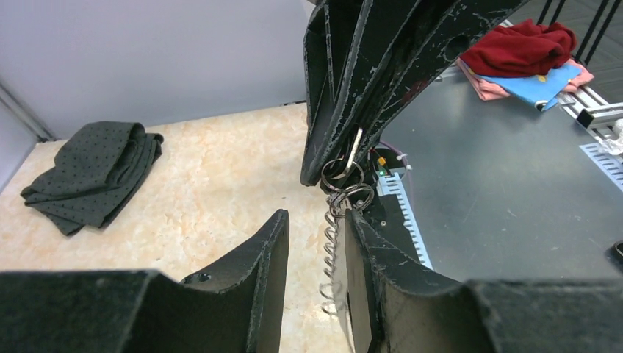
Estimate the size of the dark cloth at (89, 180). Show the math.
Actual span ≈ 24.7 cm
Endpoints: (53, 221), (140, 125)
Apparent span = sqrt((140 - 53)^2 + (221 - 125)^2) = 130 px
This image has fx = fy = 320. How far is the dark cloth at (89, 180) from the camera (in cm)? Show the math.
Distance from the camera = focal length * actual span / apparent span = 320 * 24.7 / 130 = 60.8 cm
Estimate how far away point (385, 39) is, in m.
0.109
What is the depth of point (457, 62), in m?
0.794
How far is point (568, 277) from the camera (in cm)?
43.3
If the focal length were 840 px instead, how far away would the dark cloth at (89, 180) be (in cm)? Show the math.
Distance from the camera = focal length * actual span / apparent span = 840 * 24.7 / 130 = 159.6 cm
